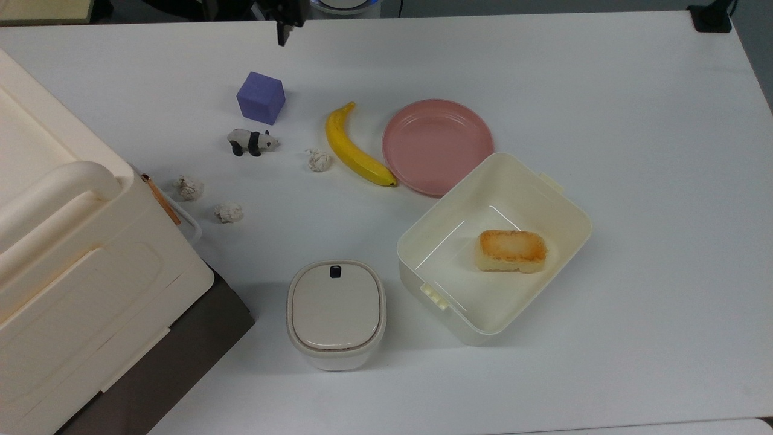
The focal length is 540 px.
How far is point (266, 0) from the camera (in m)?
0.59
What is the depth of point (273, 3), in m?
0.60
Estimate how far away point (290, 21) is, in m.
0.61
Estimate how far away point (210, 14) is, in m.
0.65
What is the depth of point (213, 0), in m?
0.64
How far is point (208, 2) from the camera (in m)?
0.63
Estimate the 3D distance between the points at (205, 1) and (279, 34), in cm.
9.2
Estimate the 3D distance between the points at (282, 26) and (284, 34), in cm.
2.0
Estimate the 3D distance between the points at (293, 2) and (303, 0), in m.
0.02
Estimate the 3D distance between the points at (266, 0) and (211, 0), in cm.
9.1
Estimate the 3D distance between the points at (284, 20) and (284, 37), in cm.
3.3
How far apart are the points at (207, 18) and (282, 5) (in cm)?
10.2
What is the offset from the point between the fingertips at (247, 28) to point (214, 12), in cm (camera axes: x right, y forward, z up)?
-3.9, -0.5, 1.7
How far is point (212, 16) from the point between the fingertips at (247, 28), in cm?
4.3
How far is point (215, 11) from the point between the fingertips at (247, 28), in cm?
4.3
